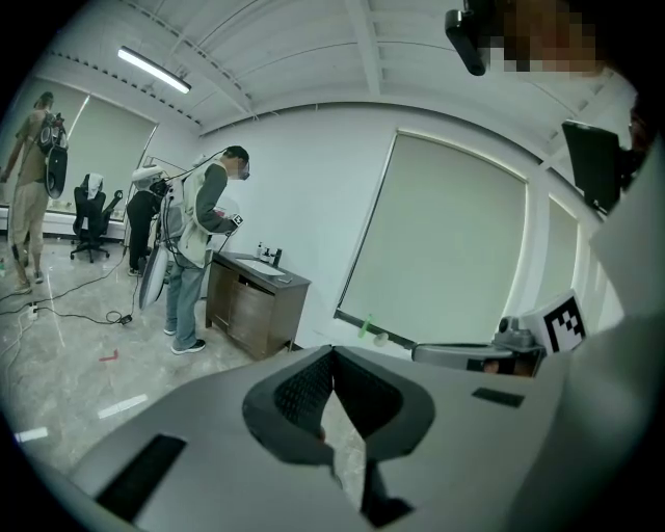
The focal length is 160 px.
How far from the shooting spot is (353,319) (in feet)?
4.96

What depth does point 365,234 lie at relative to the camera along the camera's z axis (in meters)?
1.48

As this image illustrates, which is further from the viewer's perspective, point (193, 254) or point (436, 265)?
point (436, 265)

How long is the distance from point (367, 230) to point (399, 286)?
0.61 m

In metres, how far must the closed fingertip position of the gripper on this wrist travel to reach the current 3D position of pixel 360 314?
1.46

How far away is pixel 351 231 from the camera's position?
134.8 cm

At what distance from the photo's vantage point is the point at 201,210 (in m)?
0.72

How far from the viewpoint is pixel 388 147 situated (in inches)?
50.08

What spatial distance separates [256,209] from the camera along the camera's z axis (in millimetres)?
1685

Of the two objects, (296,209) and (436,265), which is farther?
(296,209)

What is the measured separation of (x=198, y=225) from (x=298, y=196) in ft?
3.30

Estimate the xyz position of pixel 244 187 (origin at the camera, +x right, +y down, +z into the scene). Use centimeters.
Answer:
(-113.8, -104.1, 177.1)

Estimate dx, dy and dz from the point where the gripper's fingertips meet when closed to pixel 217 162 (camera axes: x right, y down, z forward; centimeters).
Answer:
(-74.5, -73.0, 66.0)

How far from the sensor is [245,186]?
5.803 ft

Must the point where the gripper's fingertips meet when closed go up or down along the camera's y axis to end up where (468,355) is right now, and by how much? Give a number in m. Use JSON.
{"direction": "down", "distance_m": 0.034}

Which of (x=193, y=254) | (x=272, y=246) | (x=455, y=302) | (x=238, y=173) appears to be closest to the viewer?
(x=193, y=254)

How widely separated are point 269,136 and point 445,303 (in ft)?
9.55

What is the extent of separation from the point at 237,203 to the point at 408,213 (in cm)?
204.2

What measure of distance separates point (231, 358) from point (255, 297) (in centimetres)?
62.9

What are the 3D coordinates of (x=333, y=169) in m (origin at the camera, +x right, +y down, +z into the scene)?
(0.012, -0.971, 1.419)

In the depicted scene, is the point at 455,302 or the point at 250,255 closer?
the point at 455,302

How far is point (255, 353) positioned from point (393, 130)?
95.89 inches

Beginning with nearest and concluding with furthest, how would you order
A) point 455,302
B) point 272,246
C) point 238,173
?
point 238,173, point 455,302, point 272,246

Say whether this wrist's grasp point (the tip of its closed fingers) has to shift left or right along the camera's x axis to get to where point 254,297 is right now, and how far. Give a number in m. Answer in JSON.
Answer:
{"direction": "left", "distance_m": 0.556}

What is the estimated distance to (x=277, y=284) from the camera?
103.1cm

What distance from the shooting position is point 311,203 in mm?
1470

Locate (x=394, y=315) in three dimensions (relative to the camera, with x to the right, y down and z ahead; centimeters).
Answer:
(58.8, 45.7, 138.7)
